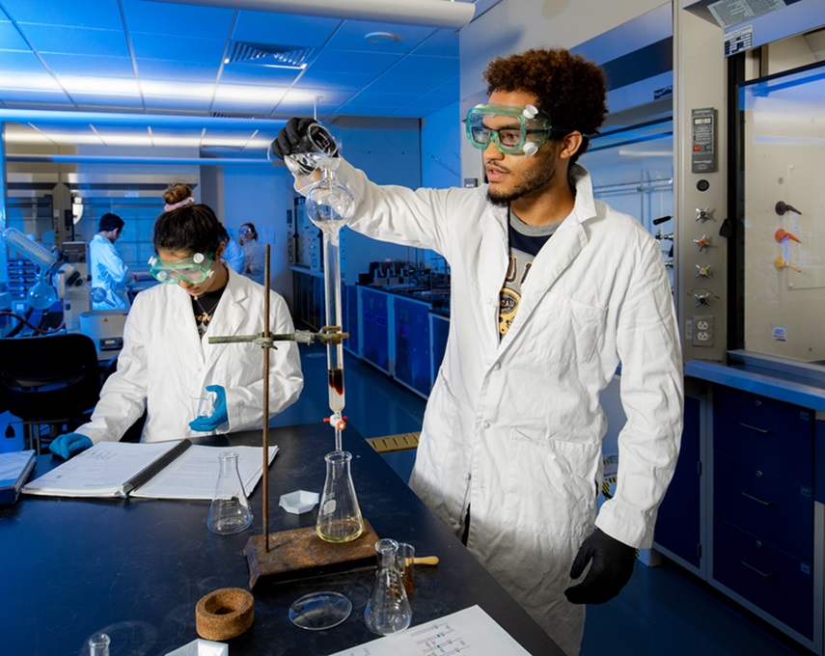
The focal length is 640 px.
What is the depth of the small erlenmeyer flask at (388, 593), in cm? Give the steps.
Opposite edges: (387, 538), (387, 635)
True span ≈ 14.4 cm
Apparent span = 635 − 538 = 97 px
Depth = focal length × true span ÷ apparent span = 640 × 14.4 ÷ 97 = 95.0 cm
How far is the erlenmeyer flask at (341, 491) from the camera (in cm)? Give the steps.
Opposite edges: (340, 451), (340, 543)
True span ≈ 17.1 cm
Apparent span = 543 − 451 = 92 px
Depth = focal length × true span ÷ apparent span = 640 × 17.1 ÷ 92 = 119.0 cm
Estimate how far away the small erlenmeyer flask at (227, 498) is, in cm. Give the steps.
Opposite edges: (233, 451), (218, 534)
True span ≈ 17.1 cm
Apparent span = √((233 − 218)² + (534 − 451)²) = 84 px
Depth = focal length × true span ÷ apparent span = 640 × 17.1 ÷ 84 = 130.3 cm
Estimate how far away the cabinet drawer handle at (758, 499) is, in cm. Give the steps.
Opposite edges: (741, 492), (772, 506)
True span ≈ 11.8 cm
Apparent span = √((772 − 741)² + (506 − 492)²) = 34 px
Depth = focal length × true span ÷ apparent span = 640 × 11.8 ÷ 34 = 222.1 cm
